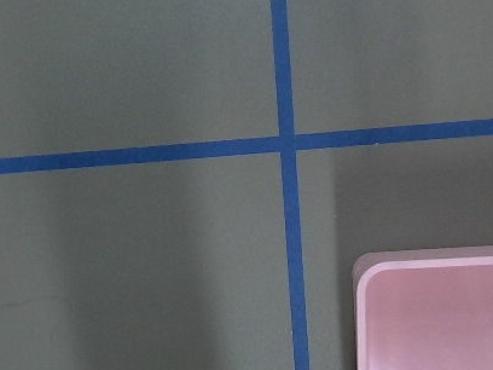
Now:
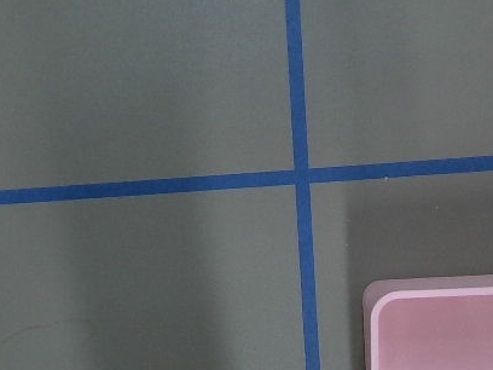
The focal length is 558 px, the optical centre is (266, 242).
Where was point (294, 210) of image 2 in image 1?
[279, 180]
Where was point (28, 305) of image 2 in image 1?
[3, 281]
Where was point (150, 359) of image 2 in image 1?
[131, 337]
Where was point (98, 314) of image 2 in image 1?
[76, 291]
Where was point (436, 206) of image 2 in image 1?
[430, 173]
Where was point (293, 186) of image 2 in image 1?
[277, 154]
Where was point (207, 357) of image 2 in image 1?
[190, 334]
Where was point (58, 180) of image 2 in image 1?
[32, 150]
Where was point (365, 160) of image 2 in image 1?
[354, 125]
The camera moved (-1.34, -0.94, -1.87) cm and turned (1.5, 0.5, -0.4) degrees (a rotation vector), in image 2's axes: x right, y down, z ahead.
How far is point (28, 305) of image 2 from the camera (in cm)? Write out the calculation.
Match in image 1: (3, 281)
Lens distortion: small
Corrected for the turn = (3, 281) rotated by (-1.5, -0.5, 0.4) degrees = (-4, 294)
Parallax in x = -4 − 28 = -32 px
Pixels from centre = -4 − 266 = -270 px
Depth = (focal length × move right − pixels from centre × move ahead) / parallax = (558 × (-1.34) − (-270) × (-1.87)) / (-32) = (-747.72 − 504.9) / (-32) = -1252.62 / (-32) = 39.1 cm
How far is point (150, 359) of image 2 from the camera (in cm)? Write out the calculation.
Match in image 1: (131, 337)
Lens distortion: small
Corrected for the turn = (131, 337) rotated by (-1.5, -0.5, 0.4) degrees = (124, 351)
Parallax in x = 124 − 150 = -26 px
Pixels from centre = 124 − 266 = -142 px
Depth = (focal length × move right − pixels from centre × move ahead) / parallax = (558 × (-1.34) − (-142) × (-1.87)) / (-26) = (-747.72 − 265.54) / (-26) = -1013.26 / (-26) = 39.0 cm
